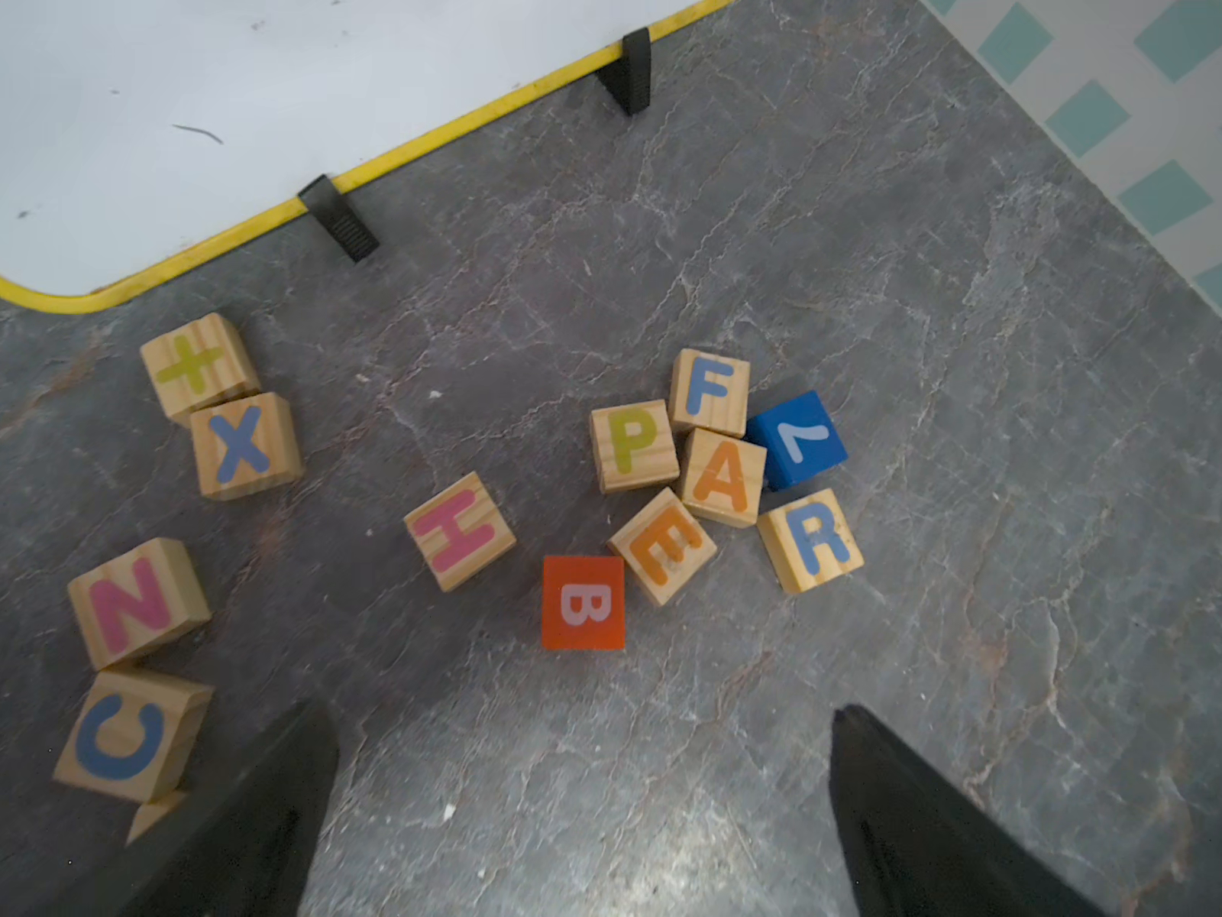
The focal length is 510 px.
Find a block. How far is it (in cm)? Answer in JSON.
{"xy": [723, 478], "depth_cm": 19.9}
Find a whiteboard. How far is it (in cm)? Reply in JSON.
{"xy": [78, 118], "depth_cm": 15.0}
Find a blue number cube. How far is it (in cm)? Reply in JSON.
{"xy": [796, 438], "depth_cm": 20.6}
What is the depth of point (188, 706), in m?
0.163
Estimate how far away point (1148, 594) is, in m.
0.220
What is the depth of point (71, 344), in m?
0.201
